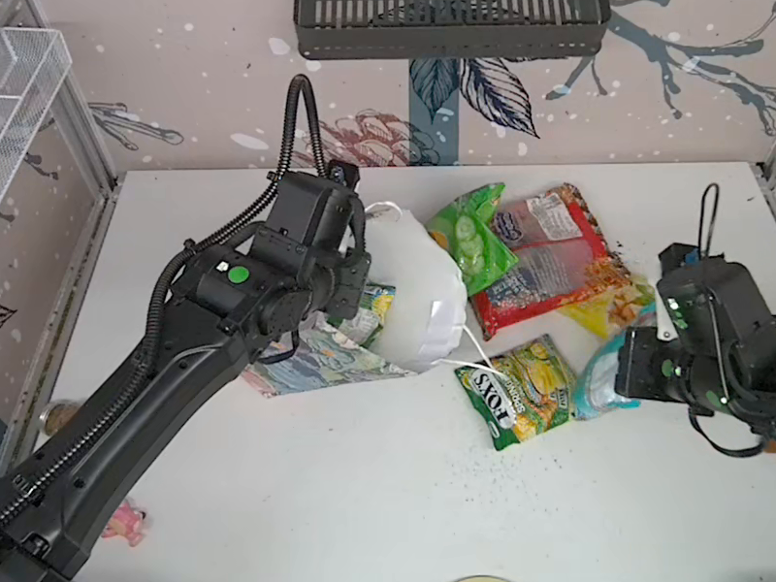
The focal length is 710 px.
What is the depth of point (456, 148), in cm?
125.1
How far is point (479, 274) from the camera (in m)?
0.95
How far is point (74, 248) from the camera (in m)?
1.21
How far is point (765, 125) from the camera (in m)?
1.21
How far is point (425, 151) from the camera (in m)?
1.25
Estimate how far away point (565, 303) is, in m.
1.01
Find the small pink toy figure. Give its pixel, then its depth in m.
(126, 524), 0.832 m
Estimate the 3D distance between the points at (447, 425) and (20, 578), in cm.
61.6
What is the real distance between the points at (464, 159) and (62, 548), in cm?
95.4
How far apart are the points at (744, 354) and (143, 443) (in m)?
0.46
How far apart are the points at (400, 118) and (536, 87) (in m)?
0.23
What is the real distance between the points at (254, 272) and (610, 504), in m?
0.59
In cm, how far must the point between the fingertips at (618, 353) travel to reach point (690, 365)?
15.4
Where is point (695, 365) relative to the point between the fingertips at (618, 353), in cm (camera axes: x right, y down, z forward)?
1.6, -1.7, -16.0
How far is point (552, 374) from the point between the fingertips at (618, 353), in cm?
20.9
